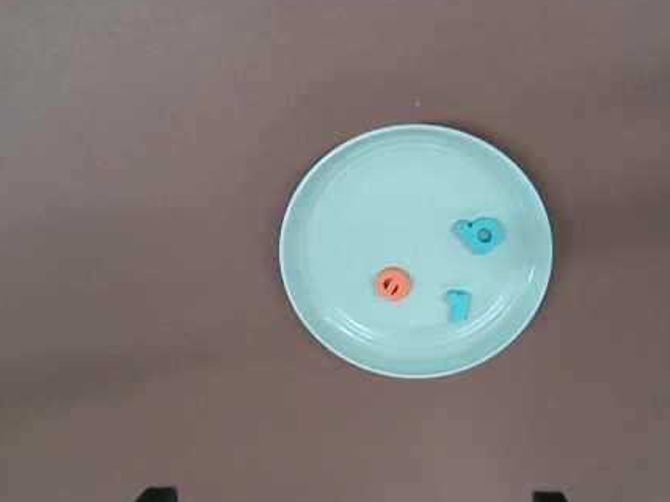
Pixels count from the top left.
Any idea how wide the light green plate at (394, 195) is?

Roughly 7.8 in.

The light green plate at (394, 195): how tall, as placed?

It's 0.8 in tall.

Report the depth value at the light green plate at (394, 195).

It's 17.5 in away.

